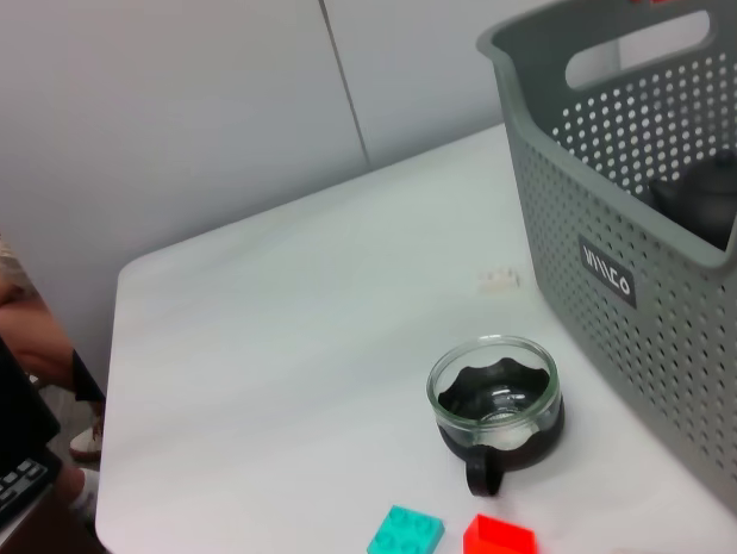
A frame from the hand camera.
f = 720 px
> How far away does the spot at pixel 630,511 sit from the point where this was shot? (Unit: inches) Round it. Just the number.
15
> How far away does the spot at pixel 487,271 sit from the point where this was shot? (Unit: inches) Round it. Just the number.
23
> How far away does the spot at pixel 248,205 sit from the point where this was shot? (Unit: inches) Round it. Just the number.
32
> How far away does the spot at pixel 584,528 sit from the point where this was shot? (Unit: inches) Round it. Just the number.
15
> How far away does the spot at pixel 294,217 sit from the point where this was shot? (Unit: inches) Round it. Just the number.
30
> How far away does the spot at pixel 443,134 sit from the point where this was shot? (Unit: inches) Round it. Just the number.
33
